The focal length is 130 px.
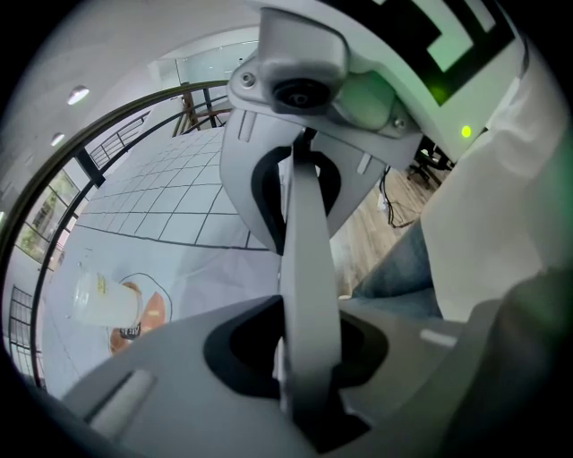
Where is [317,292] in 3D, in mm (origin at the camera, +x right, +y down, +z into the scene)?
(13, 31, 61)

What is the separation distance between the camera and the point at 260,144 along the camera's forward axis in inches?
2.44

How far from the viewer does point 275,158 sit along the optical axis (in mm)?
69

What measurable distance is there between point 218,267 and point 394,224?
1457mm

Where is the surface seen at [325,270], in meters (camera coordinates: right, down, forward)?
(0.019, 0.022, 0.068)

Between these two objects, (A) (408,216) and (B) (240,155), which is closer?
(B) (240,155)

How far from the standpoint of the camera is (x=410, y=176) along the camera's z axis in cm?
163.1

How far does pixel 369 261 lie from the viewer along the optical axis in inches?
35.72

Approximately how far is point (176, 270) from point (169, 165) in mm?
301

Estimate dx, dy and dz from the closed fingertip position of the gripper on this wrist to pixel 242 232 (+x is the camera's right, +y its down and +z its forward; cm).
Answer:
(-6.5, -4.9, 4.7)

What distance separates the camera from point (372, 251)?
95.2 cm

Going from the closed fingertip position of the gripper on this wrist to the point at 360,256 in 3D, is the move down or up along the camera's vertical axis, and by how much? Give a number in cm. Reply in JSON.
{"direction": "down", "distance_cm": 15.3}

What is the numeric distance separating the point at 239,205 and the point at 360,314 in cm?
10.0

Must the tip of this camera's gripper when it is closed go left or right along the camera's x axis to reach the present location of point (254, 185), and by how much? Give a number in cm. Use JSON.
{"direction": "left", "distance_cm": 2.9}

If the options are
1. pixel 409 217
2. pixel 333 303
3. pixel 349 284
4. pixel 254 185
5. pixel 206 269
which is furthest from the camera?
pixel 409 217

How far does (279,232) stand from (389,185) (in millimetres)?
1961

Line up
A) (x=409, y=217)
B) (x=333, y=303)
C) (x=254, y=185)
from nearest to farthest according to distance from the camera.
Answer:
(x=333, y=303)
(x=254, y=185)
(x=409, y=217)

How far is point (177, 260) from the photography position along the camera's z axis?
0.430 ft

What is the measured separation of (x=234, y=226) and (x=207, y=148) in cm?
29.8

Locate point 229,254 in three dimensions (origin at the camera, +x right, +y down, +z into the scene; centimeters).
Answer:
(-6.6, 2.9, 14.1)

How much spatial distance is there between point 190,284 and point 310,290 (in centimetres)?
13.2

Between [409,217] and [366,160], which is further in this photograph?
[409,217]

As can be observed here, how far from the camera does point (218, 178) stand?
0.217 meters

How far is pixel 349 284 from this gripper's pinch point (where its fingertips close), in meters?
0.871

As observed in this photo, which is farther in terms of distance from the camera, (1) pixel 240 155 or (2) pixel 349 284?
(2) pixel 349 284

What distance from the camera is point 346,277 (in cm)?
84.6

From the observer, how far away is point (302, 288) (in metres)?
0.063
